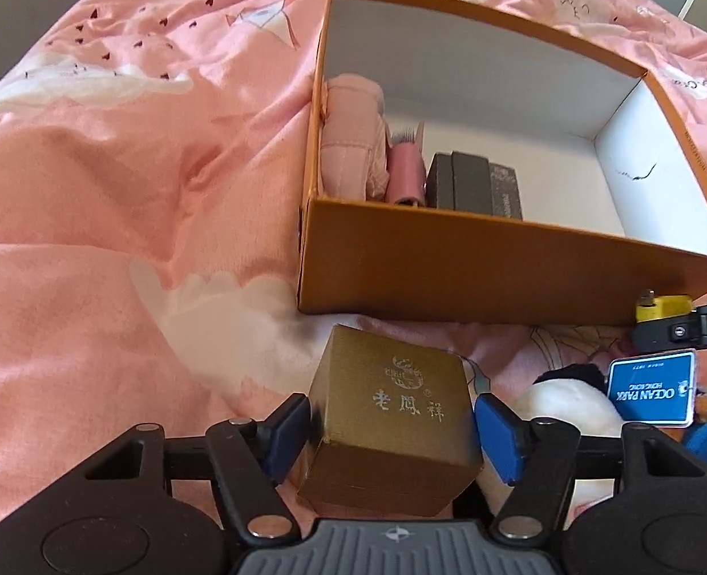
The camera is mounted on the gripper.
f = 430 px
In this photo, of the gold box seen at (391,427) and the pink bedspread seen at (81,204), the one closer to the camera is the gold box.
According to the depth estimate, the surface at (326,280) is 8 in from the camera.
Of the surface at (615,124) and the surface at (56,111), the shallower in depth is the surface at (56,111).
